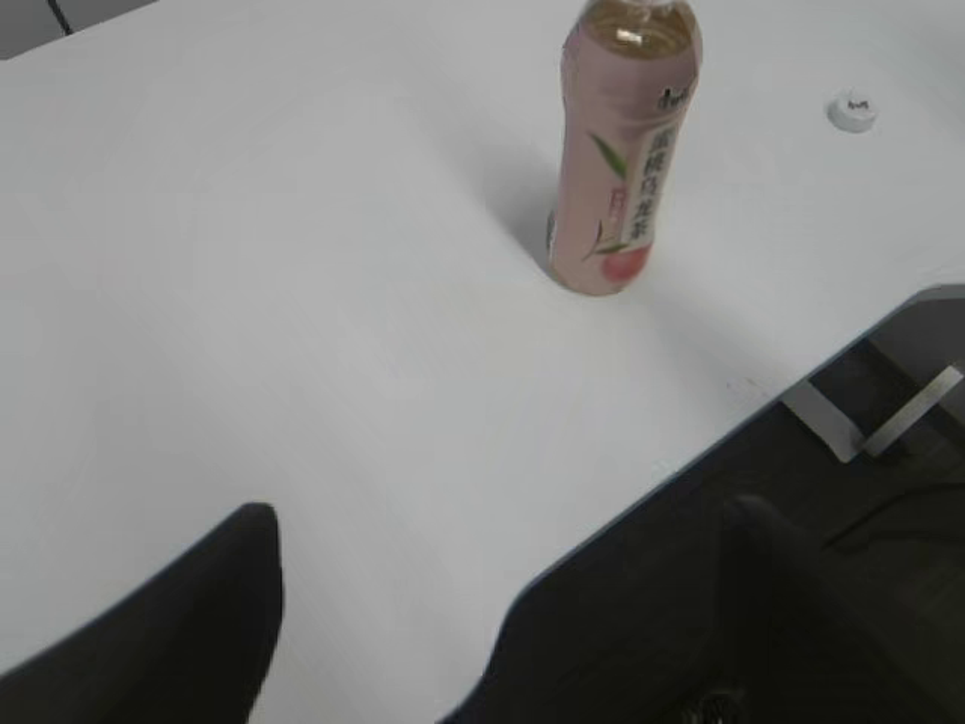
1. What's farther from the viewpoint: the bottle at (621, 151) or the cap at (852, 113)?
cap
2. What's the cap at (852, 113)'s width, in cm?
3.0
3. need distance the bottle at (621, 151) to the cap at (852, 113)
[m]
0.238
